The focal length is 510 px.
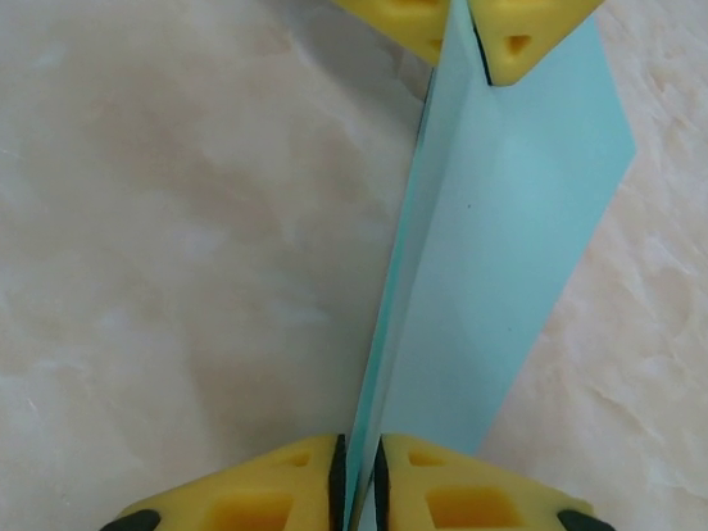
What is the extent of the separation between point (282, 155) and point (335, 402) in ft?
0.21

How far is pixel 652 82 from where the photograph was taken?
20.8cm

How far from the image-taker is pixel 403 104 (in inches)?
6.10

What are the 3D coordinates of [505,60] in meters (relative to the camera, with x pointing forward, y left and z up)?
(0.090, -0.027, 0.037)

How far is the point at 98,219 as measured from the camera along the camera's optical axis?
11.3cm

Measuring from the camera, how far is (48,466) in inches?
3.81

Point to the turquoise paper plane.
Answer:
(499,249)

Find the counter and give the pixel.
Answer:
(140, 210)

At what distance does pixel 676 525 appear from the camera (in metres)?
0.15

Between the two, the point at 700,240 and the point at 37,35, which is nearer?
the point at 37,35

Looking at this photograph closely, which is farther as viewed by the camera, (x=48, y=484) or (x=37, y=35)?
(x=37, y=35)

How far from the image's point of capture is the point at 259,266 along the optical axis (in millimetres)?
124

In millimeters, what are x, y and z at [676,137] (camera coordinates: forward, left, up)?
(204, -132, 52)

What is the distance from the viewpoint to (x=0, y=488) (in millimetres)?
93

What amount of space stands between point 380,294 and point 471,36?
0.07 m

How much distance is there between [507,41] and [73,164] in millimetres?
96

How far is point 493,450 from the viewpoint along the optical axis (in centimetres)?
13.3

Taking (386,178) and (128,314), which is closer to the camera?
(128,314)
